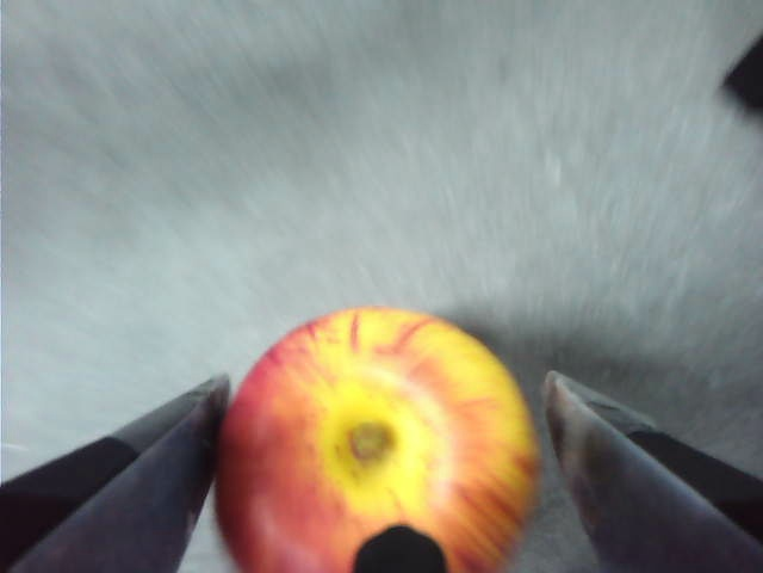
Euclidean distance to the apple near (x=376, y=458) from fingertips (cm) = 4.2
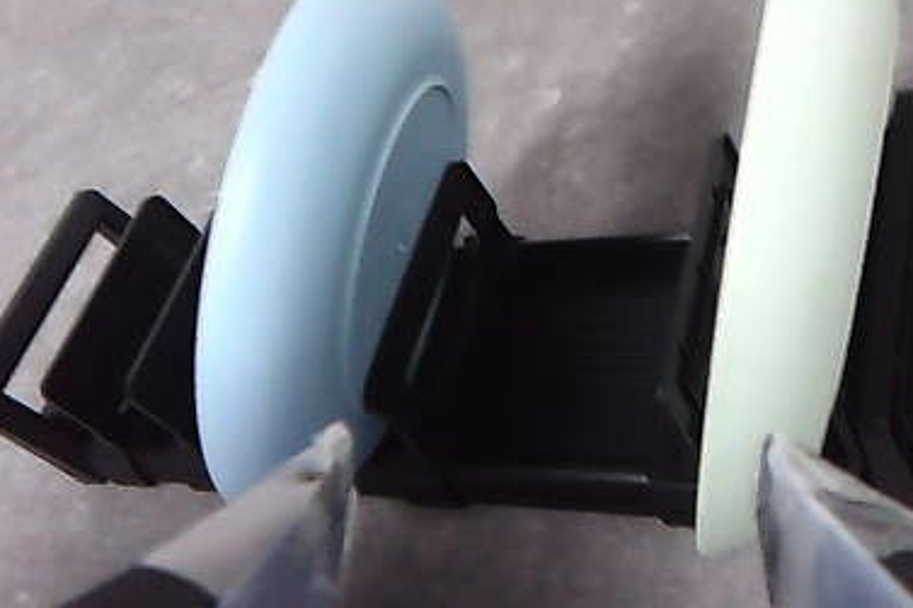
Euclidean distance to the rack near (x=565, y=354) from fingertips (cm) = 30.2
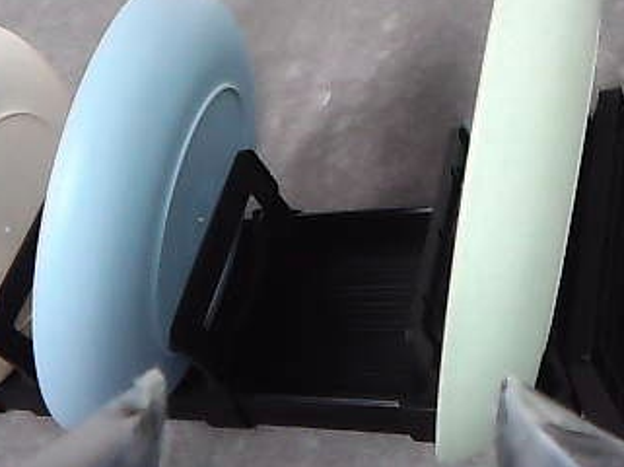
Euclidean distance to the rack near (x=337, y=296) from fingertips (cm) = 30.2
